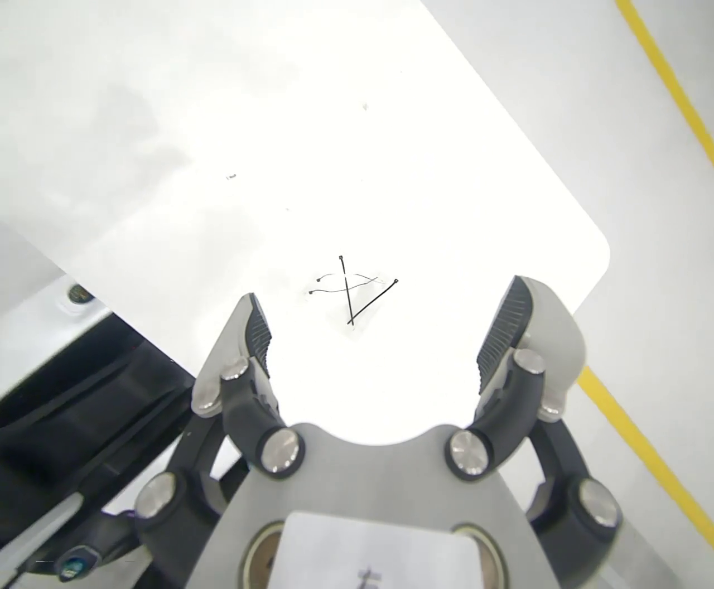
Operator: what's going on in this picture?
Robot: a grey and black two-fingered gripper is held open above a bright white surface with some thin dark strands on it, and there are yellow lines on the pale floor off to the side.
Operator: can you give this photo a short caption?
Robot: an open robot gripper hovers over a few thin dark strands on a white surface.
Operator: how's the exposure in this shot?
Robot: very bright, with the white surface overexposed
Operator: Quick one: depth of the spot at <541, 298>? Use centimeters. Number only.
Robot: 9.1
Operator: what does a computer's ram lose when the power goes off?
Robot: the data stored in it
